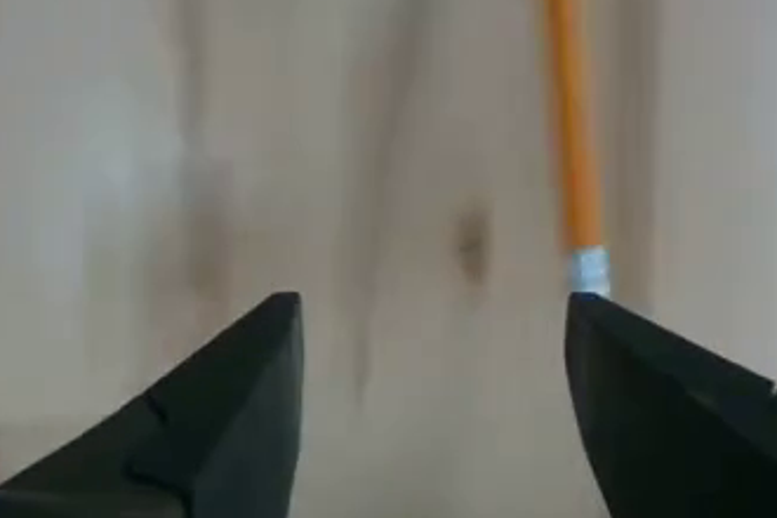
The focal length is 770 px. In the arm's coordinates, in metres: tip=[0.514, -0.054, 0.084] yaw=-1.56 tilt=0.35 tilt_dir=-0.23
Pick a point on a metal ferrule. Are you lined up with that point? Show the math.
Metal ferrule: pixel (589, 271)
Spot straight below the gripper: (393, 262)
Error right in the image ≈ 0.051 m
Error up in the image ≈ -0.003 m
Image right, in the arm's axes = (cos(yaw), sin(yaw)) = (cos(-1.56), sin(-1.56)) = (0.011, -1.000)
Image up, in the arm's axes = (-sin(yaw), cos(yaw)) = (1.000, 0.011)
Move = error right × image right + error up × image up = 0.051 × (0.011, -1.000) + (-0.003) × (1.000, 0.011) = (-0.002, -0.051) m
New position = tip + move = (0.514, -0.054) + (-0.002, -0.051) = (0.512, -0.105) m
Distance to move = √((-0.002)² + (-0.051)²) = 0.051 m
Lined up (within 0.02 m)? 0.051 ≥ 0.02, so no
